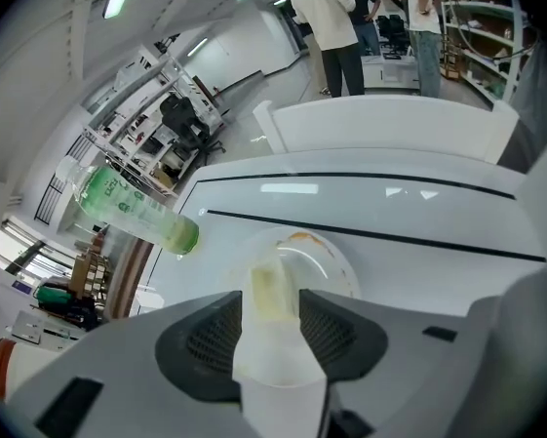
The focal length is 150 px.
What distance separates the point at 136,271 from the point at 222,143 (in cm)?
264.7

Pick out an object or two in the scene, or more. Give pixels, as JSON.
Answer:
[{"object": "small clear plate", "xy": [333, 259]}, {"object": "white table", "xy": [423, 216]}]

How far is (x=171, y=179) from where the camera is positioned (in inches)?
84.52

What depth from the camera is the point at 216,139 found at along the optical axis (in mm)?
2710

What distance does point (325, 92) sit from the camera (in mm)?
1848

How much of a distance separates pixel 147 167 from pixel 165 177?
38.0 cm

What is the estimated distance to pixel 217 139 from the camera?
271.3cm

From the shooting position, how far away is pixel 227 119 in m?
2.868

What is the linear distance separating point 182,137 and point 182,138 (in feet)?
0.065

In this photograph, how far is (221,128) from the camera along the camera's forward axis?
2.931 metres

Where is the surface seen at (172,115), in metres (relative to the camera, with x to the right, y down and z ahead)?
(-1.331, -1.377, 1.476)

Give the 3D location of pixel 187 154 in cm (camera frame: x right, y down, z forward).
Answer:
(-165.2, -125.3, 247.4)

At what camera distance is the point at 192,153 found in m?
2.547

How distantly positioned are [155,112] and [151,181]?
125.3 centimetres

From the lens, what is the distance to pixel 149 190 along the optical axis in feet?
9.149
